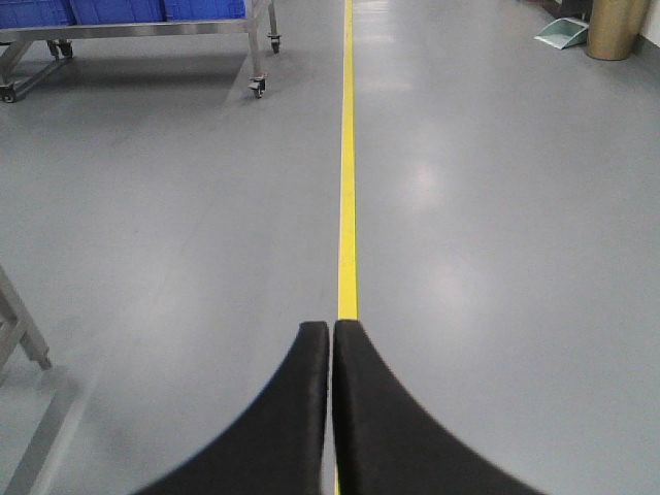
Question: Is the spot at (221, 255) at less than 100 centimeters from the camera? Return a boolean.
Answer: False

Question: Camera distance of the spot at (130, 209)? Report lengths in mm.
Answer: 1960 millimeters.

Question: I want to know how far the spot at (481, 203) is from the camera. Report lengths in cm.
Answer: 189.5 centimeters.

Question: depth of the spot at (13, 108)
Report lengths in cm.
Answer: 279.1 centimeters.

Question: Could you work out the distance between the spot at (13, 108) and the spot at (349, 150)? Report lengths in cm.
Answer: 190.2 centimeters.

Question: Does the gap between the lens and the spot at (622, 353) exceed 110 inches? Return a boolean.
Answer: False

